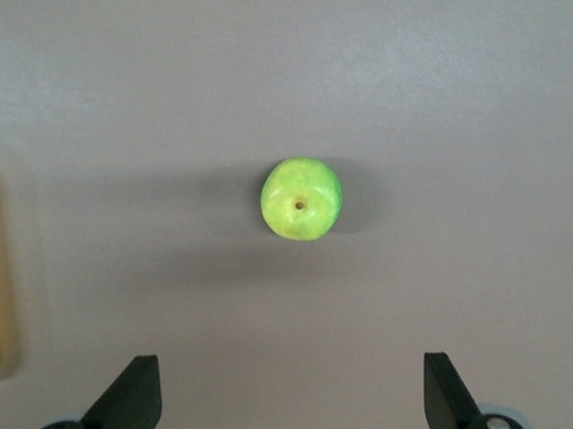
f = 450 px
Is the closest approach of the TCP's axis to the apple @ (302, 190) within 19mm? no
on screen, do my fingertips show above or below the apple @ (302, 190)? Below.
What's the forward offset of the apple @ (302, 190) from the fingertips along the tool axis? About 260mm.
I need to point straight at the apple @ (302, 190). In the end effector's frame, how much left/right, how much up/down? Left by 5mm; up by 38mm.
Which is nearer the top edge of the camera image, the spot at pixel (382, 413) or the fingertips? The fingertips.
